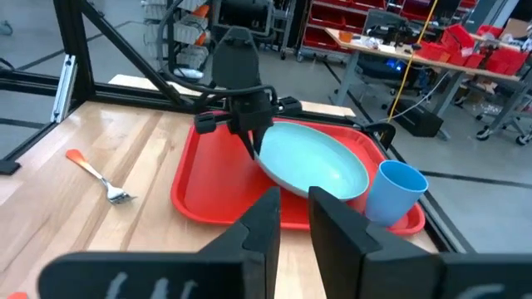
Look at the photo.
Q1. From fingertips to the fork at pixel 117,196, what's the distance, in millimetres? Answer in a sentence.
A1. The straight-line distance between the gripper tips and the fork at pixel 117,196 is 391 mm.

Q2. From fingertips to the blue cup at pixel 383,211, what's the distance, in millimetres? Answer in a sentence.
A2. The straight-line distance between the gripper tips and the blue cup at pixel 383,211 is 386 mm.

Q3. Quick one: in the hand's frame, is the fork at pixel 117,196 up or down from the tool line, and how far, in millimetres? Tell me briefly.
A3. The gripper should go 154 mm down.

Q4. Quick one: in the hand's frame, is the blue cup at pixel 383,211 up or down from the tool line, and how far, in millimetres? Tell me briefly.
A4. It's 191 mm down.

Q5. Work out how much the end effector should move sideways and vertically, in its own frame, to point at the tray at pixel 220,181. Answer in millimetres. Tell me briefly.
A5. Shift 94 mm left and 166 mm down.

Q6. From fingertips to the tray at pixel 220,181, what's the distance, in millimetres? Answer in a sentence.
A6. The straight-line distance between the gripper tips and the tray at pixel 220,181 is 390 mm.

